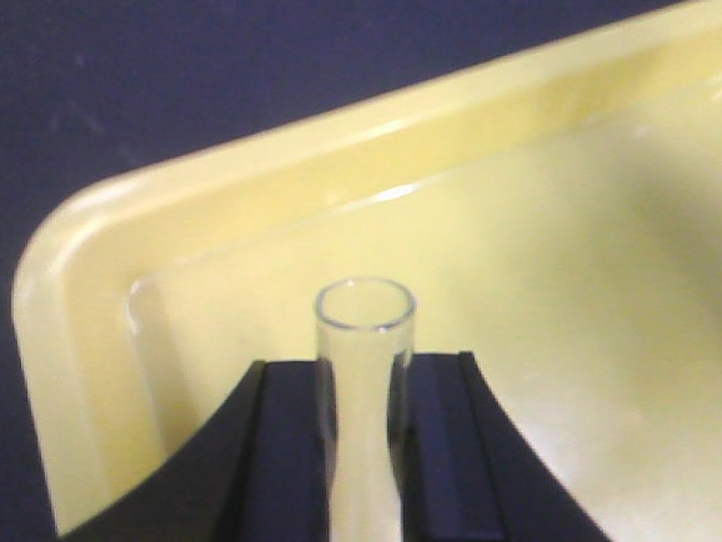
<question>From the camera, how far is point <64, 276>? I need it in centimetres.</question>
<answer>18.9 centimetres or so.</answer>
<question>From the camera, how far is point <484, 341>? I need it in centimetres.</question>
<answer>21.8 centimetres or so.</answer>
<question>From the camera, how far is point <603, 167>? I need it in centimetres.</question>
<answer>24.8 centimetres or so.</answer>
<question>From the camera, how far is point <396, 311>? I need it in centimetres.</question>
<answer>10.4 centimetres or so.</answer>
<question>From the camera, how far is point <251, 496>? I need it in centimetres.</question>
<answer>7.9 centimetres or so.</answer>
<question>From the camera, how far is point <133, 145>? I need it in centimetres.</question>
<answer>24.0 centimetres or so.</answer>
